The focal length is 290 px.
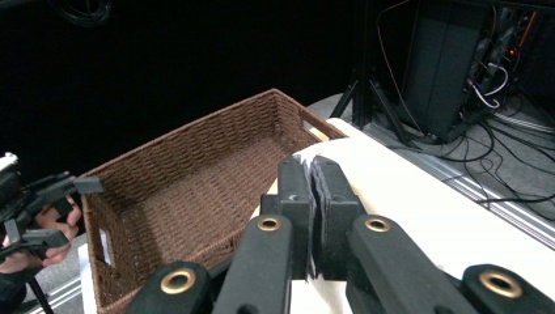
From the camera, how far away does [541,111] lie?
4.732ft

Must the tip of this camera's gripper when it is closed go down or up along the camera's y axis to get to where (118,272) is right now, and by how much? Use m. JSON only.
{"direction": "down", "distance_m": 0.151}

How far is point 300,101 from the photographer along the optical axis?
4.925 ft

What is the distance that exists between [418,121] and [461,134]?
0.230 metres

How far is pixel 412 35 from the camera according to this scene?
1231 millimetres

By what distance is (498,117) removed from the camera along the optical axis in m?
1.512

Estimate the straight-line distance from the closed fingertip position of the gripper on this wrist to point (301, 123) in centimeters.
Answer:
43.7

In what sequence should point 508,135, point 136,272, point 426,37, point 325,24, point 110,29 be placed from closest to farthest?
point 136,272 < point 110,29 < point 426,37 < point 325,24 < point 508,135

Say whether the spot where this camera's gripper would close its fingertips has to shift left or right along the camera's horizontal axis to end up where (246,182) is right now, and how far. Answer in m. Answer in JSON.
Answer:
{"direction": "left", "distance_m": 0.068}

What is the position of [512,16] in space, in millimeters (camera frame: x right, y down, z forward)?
(945, -565, 1136)

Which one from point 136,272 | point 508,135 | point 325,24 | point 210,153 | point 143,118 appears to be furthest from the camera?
point 508,135

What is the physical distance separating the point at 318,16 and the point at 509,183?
1.123 metres

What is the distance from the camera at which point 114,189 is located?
0.502m

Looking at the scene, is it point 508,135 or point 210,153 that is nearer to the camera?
point 210,153

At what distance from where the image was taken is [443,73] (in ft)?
4.042

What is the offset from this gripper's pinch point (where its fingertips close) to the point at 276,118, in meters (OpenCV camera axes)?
(-0.009, -0.089, 0.502)

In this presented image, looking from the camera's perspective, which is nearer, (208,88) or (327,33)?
(208,88)

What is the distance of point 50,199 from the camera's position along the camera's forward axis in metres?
0.400

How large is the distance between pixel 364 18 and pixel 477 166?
0.863m

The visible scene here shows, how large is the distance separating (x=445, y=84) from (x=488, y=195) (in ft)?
1.693

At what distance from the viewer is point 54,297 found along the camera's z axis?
120.8 cm

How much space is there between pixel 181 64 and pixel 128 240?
753mm

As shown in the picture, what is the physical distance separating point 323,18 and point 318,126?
100.8cm

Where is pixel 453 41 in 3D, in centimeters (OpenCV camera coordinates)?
(70.5, -46.3, 112.8)

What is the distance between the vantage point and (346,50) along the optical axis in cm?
146.0

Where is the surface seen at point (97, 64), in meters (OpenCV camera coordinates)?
(-0.583, -0.299, 0.916)

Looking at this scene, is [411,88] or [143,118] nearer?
[143,118]
